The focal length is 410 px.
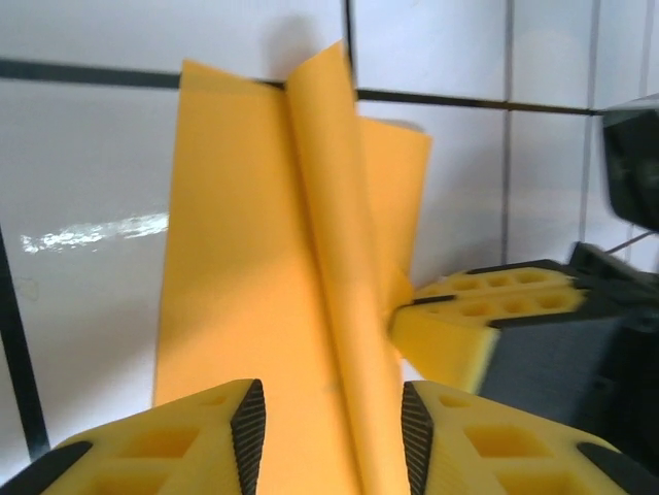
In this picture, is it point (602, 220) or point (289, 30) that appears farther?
point (602, 220)

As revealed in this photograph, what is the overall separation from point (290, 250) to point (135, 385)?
5.6 cm

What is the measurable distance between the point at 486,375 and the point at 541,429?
64mm

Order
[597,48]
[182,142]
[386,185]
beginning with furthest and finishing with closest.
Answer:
[597,48]
[386,185]
[182,142]

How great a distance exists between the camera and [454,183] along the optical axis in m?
0.174

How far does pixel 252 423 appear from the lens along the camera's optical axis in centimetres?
8.3

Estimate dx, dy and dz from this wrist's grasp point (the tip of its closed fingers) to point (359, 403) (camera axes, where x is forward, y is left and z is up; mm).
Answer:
(49, -10, -20)

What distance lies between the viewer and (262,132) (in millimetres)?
115

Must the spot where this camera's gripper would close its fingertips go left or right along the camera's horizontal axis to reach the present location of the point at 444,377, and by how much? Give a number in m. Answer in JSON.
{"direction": "right", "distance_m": 0.038}

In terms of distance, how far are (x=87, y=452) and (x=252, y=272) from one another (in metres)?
0.065

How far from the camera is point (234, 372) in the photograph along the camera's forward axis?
0.119m

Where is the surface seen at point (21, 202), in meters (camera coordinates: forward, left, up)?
(0.083, 0.063, 0.010)

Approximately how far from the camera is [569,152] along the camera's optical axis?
242 millimetres

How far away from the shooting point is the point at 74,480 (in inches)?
2.12

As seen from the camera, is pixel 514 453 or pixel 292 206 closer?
pixel 514 453

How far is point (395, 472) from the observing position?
15.5 cm

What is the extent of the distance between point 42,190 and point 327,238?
0.239 feet

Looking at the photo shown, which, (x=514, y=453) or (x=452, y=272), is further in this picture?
(x=452, y=272)

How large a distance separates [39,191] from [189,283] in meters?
0.039

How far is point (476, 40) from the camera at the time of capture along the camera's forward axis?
172mm

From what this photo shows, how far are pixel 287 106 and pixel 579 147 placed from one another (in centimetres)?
21.3

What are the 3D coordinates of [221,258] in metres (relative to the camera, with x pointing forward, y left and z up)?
(0.112, 0.029, -0.002)

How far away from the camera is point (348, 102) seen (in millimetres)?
118

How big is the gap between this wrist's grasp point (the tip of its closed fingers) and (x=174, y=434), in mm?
37

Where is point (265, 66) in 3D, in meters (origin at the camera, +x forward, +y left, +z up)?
(0.113, 0.017, 0.051)

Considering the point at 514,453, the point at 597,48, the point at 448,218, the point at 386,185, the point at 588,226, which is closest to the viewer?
the point at 514,453

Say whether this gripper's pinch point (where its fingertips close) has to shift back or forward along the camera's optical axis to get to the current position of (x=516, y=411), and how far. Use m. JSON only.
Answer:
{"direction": "back", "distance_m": 0.021}
